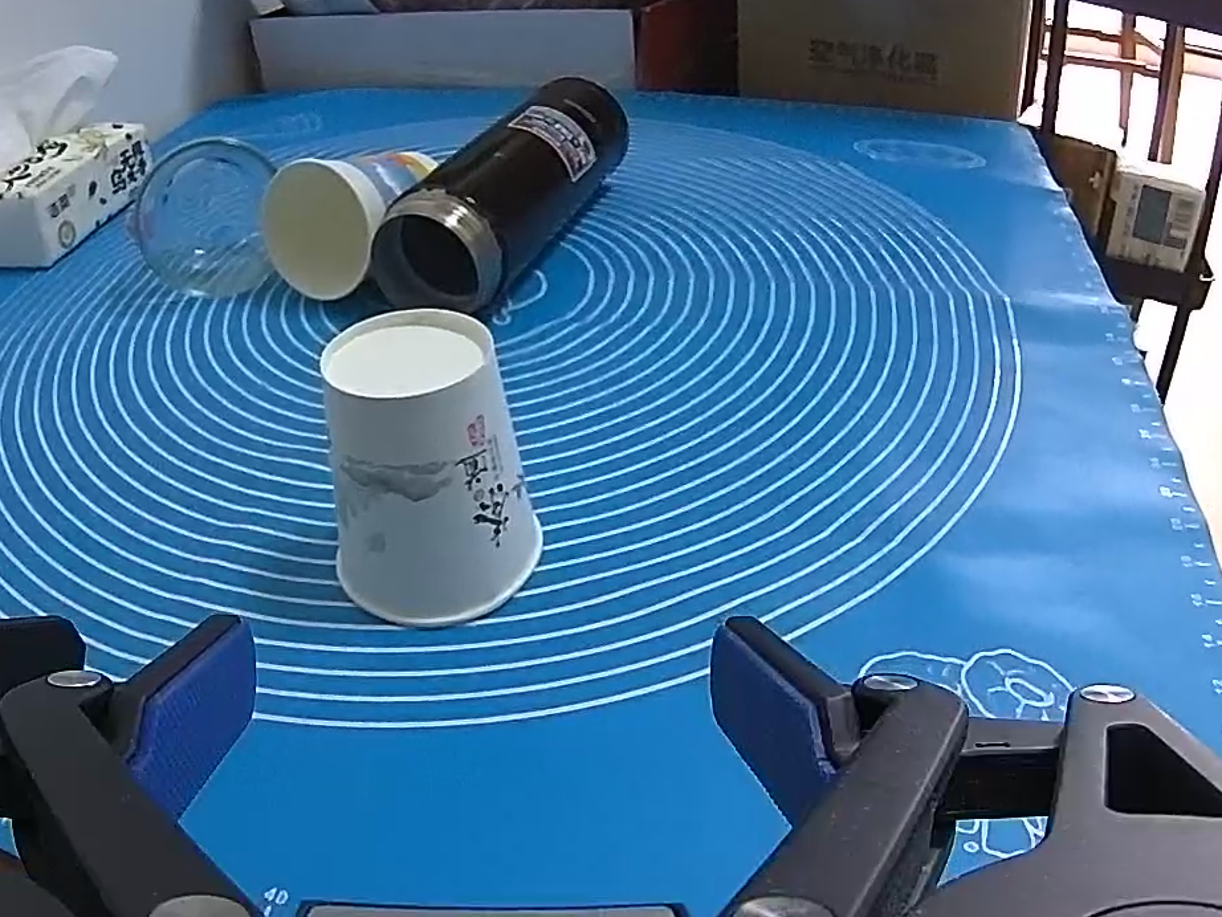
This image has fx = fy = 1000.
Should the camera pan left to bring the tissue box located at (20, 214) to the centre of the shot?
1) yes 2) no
1)
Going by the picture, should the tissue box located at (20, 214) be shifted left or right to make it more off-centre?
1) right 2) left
2)
